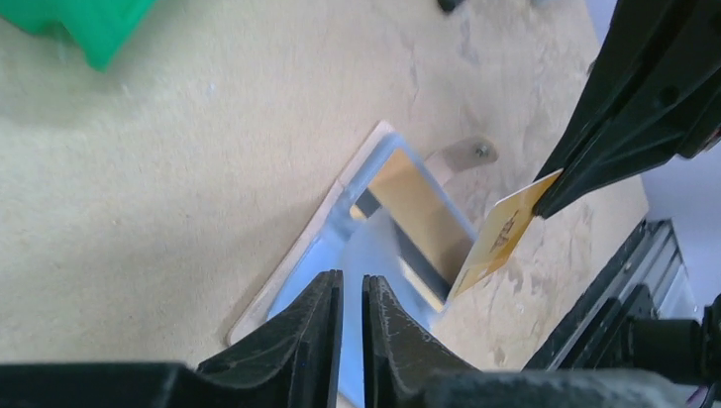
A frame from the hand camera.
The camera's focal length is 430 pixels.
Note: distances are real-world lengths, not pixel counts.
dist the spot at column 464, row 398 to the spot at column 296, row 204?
About 19.1 centimetres, straight-line.

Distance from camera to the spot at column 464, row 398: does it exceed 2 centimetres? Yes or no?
yes

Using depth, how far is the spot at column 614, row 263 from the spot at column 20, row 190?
Straight line: 52.8 centimetres.

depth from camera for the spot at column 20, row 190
That's 14.7 centimetres.

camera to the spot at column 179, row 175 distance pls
Roughly 18.3 centimetres from the viewpoint.

